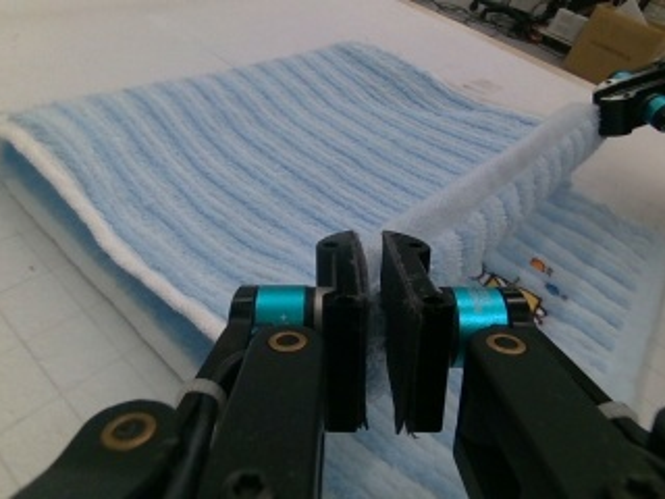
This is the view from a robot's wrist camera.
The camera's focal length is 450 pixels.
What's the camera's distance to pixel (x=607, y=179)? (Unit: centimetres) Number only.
33.2
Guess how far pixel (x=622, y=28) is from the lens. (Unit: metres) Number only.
2.509
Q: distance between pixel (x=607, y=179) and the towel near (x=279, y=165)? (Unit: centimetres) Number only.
24.7
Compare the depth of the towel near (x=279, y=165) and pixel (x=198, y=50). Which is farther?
pixel (x=198, y=50)
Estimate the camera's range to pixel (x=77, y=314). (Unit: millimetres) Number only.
154
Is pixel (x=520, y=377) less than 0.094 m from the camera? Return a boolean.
true
